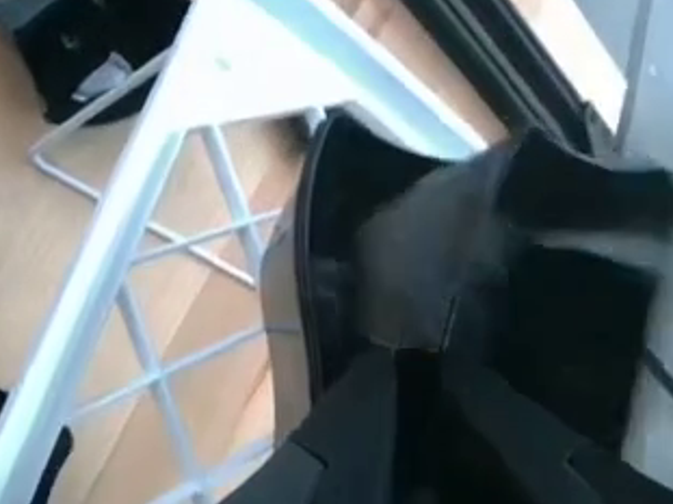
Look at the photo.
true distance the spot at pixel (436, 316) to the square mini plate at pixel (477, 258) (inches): 0.5
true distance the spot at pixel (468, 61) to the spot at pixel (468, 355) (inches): 16.9
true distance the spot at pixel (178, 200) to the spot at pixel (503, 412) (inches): 10.8
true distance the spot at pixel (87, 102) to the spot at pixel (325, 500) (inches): 10.5
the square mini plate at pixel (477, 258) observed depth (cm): 11.0
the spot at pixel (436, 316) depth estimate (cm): 10.8
